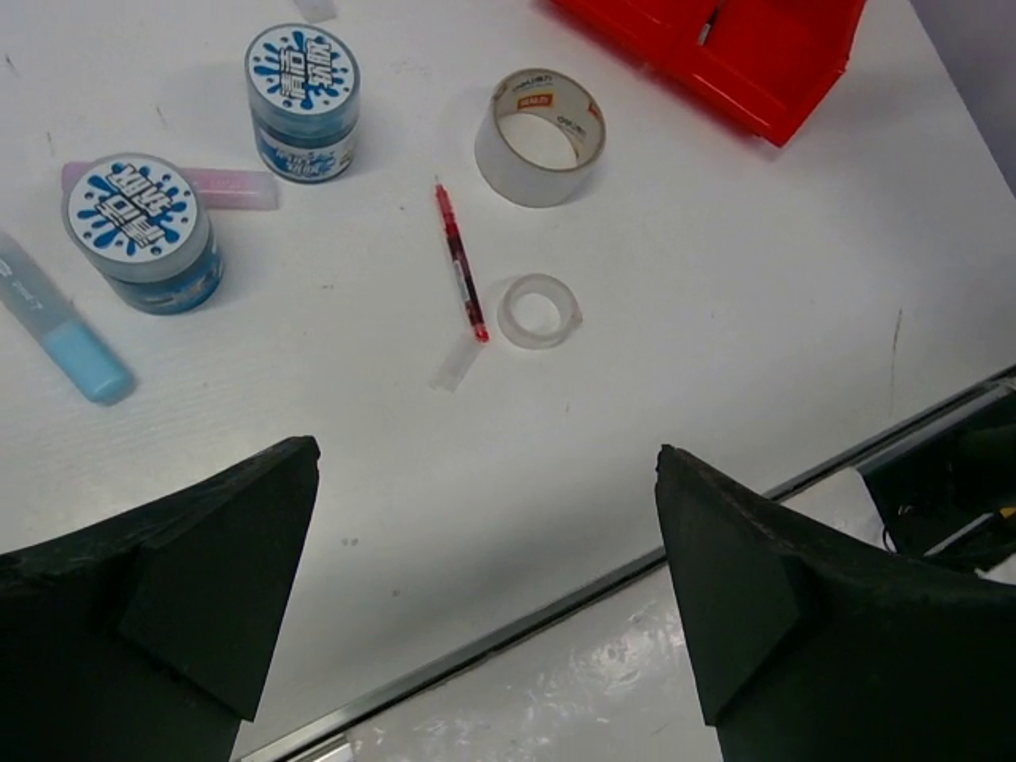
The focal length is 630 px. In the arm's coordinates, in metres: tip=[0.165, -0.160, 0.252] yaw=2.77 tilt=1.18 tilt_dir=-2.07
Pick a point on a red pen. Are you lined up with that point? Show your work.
Red pen: at (453, 237)
Where the gripper would land if it went straight down: (379, 519)
Error right in the image ≈ 0.036 m
Error up in the image ≈ 0.189 m
Image right, in the arm's axes = (cos(yaw), sin(yaw)) = (cos(2.77), sin(2.77)) = (-0.932, 0.363)
Image up, in the arm's axes = (-sin(yaw), cos(yaw)) = (-0.363, -0.932)
Move = error right × image right + error up × image up = 0.036 × (-0.932, 0.363) + 0.189 × (-0.363, -0.932) = (-0.102, -0.163) m
Goal = tip + move = (0.165, -0.160) + (-0.102, -0.163) = (0.063, -0.323) m
Distance to move = √((-0.102)² + (-0.163)²) = 0.192 m
Lined up (within 0.02 m)? 0.192 ≥ 0.02, so no
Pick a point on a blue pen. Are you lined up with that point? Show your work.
Blue pen: at (34, 300)
Where the gripper would land if it went straight down: (379, 519)
Error right in the image ≈ -0.196 m
Error up in the image ≈ 0.109 m
Image right, in the arm's axes = (cos(yaw), sin(yaw)) = (cos(2.77), sin(2.77)) = (-0.932, 0.363)
Image up, in the arm's axes = (-sin(yaw), cos(yaw)) = (-0.363, -0.932)
Move = error right × image right + error up × image up = -0.196 × (-0.932, 0.363) + 0.109 × (-0.363, -0.932) = (0.143, -0.173) m
Goal = tip + move = (0.165, -0.160) + (0.143, -0.173) = (0.308, -0.333) m
Distance to move = √(0.143² + (-0.173)²) = 0.224 m
Lined up (within 0.02 m)? 0.224 ≥ 0.02, so no
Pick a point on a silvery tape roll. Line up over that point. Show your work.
Silvery tape roll: at (545, 94)
Where the gripper would land if it went straight down: (379, 519)
Error right in the image ≈ 0.096 m
Error up in the image ≈ 0.305 m
Image right, in the arm's axes = (cos(yaw), sin(yaw)) = (cos(2.77), sin(2.77)) = (-0.932, 0.363)
Image up, in the arm's axes = (-sin(yaw), cos(yaw)) = (-0.363, -0.932)
Move = error right × image right + error up × image up = 0.096 × (-0.932, 0.363) + 0.305 × (-0.363, -0.932) = (-0.200, -0.249) m
Goal = tip + move = (0.165, -0.160) + (-0.200, -0.249) = (-0.035, -0.409) m
Distance to move = √((-0.200)² + (-0.249)²) = 0.319 m
Lined up already (within 0.02 m)? 0.319 ≥ 0.02, so no
